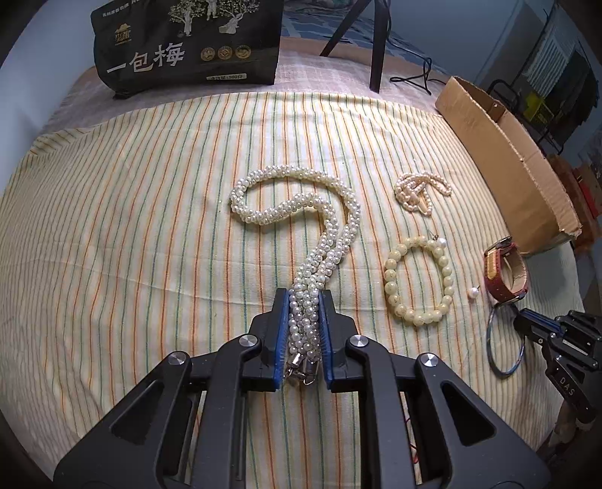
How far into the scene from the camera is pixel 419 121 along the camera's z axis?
0.226 m

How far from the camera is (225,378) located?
5.5 cm

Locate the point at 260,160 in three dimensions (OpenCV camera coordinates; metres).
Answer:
(-0.030, -0.057, 0.164)

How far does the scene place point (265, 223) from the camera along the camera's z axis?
14.1 centimetres

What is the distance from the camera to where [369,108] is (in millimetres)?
218

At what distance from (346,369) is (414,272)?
3.93 inches

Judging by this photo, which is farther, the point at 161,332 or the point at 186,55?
the point at 186,55

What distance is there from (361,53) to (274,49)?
0.896 ft

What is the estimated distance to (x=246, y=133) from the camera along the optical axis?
0.175 meters

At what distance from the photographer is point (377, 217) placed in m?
0.156

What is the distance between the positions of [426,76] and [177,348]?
1.862ft

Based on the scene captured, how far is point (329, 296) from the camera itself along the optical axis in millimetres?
112

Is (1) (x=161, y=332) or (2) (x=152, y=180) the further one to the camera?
(2) (x=152, y=180)

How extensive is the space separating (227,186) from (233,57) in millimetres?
165

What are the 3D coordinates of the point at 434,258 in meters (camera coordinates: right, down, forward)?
(0.097, 0.015, 0.149)

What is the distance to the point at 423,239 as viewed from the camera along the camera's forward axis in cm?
15.1

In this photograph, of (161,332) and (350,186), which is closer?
(161,332)
